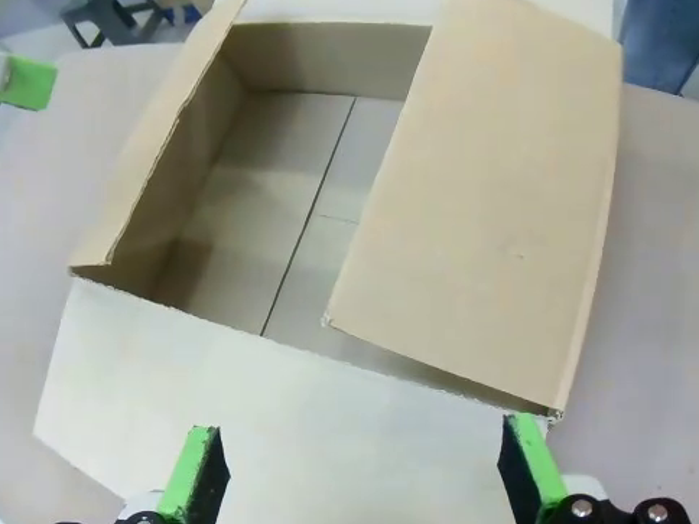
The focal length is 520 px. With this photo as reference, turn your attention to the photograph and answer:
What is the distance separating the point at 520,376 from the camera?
0.757ft

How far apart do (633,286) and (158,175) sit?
0.386 meters

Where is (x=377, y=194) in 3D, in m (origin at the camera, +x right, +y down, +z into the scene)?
(0.014, -0.033, 0.254)

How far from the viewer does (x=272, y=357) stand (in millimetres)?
287

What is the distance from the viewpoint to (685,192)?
34.8 centimetres

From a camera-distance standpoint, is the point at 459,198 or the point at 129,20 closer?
the point at 459,198

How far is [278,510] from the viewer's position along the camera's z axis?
257mm

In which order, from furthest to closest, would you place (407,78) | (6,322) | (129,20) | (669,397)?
(129,20)
(6,322)
(407,78)
(669,397)

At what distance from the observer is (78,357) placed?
0.338 m

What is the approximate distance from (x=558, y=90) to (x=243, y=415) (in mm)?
259

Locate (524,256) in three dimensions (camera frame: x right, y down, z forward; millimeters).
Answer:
(86, -3, 247)

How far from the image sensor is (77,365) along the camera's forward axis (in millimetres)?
337

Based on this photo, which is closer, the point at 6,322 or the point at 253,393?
the point at 253,393

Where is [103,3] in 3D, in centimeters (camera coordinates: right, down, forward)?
(-95.8, -102.7, 172.2)

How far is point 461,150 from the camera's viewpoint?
26.2cm

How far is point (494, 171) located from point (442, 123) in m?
0.037

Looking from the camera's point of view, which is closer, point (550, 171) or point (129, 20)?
point (550, 171)

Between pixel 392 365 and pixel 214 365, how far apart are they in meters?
0.128

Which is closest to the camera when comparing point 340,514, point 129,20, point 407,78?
point 340,514

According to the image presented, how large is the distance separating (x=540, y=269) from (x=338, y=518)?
16.3 cm

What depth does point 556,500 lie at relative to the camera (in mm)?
96

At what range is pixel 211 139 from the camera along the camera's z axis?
0.475 meters

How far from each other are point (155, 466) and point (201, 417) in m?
0.048
